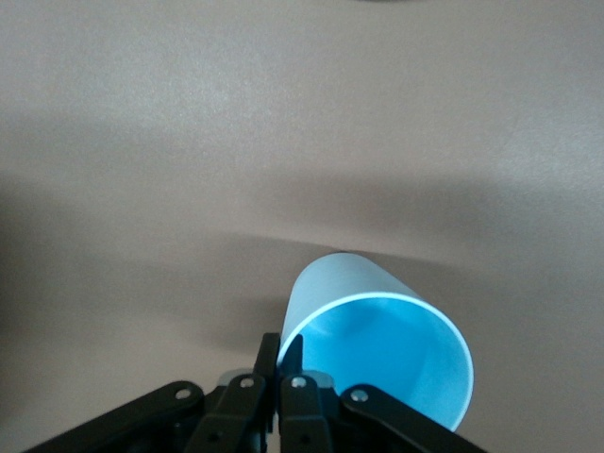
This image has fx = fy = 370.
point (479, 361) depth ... 231 mm.
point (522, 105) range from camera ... 198 mm.
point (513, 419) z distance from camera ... 238 mm.
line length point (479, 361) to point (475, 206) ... 101 mm.
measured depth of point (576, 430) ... 238 mm.
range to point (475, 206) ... 211 mm.
